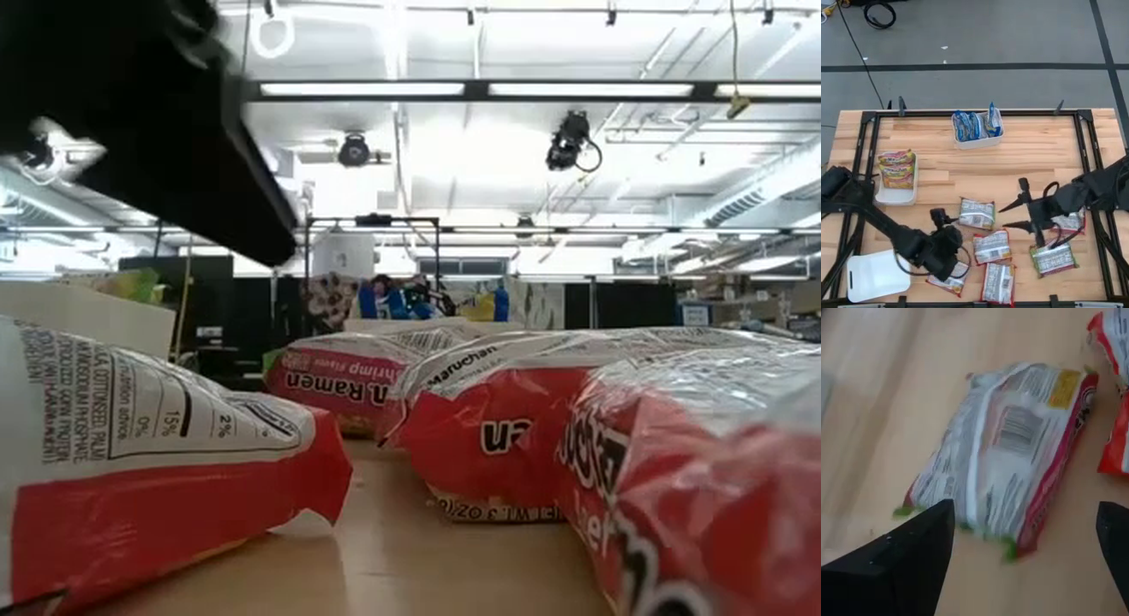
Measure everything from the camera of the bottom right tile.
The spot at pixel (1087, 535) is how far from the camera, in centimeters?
I'd say 16.4 centimeters.
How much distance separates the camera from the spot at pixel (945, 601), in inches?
About 7.8 inches.
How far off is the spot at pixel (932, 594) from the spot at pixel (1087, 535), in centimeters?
About 11.3 centimeters, straight-line.
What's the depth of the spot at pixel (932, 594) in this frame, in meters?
Depth: 0.084 meters.
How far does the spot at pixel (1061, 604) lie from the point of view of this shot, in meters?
Approximately 0.159 meters.
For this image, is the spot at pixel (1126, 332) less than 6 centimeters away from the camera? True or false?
False.
